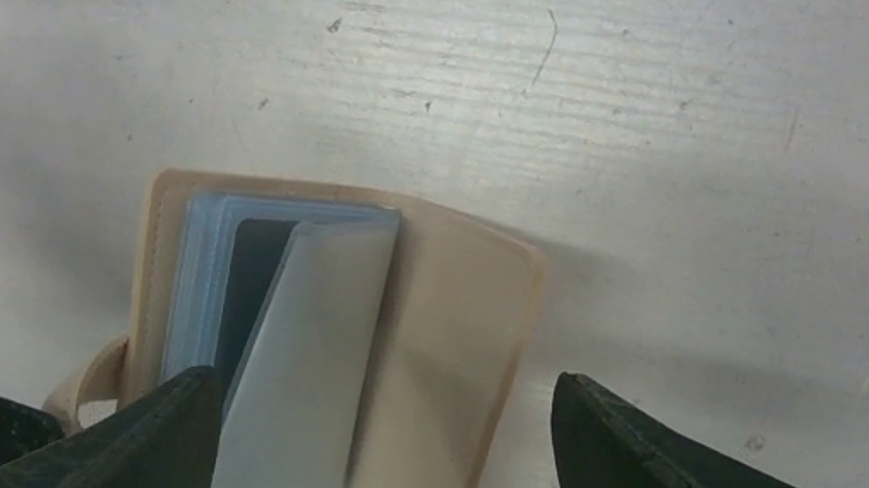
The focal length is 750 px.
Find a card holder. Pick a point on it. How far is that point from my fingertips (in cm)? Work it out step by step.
Where the fingertips would meet: at (383, 386), depth ≈ 14.9 cm
Card holder: at (352, 297), depth ≈ 20.4 cm
Forward = object depth - fingertip depth = 20.4 - 14.9 = 5.5 cm
Right of the fingertips ≈ -1.0 cm
Down from the fingertips ≈ -1.8 cm
Straight-line distance = sqrt(forward^2 + right^2 + down^2) = sqrt(5.5^2 + (-1.0)^2 + (-1.8)^2) = 5.9 cm
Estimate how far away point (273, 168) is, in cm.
24.1
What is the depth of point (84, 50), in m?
0.255
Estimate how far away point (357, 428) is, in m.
0.235
